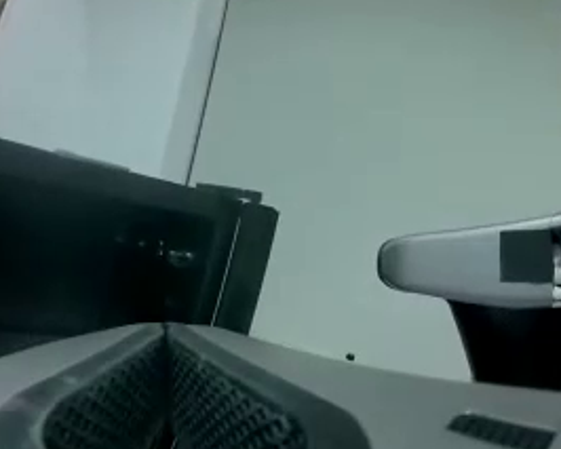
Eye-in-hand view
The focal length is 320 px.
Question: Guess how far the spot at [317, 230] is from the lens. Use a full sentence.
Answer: In this image, the depth of the spot at [317, 230] is roughly 1.58 meters.

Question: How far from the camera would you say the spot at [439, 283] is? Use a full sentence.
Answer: The spot at [439, 283] is at a depth of 0.15 meters.

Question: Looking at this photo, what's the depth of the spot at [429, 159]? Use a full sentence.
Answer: Seen from the camera, the spot at [429, 159] lies at a depth of 1.48 meters.

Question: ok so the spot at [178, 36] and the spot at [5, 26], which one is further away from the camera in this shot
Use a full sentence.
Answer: Given the spot at [178, 36] and the spot at [5, 26], the farther one from the lens is the spot at [5, 26].

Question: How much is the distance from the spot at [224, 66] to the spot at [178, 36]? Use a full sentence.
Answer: The straight-line distance between the spot at [224, 66] and the spot at [178, 36] is 0.32 meters.

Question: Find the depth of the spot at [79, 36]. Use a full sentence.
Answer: The camera sees the spot at [79, 36] at a depth of 1.63 meters.

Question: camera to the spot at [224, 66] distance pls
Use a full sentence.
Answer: From the look of it, the spot at [224, 66] is 1.67 meters from the camera.

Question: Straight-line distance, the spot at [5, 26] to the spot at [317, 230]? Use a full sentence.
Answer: Between the spot at [5, 26] and the spot at [317, 230], the distance is 3.28 meters.

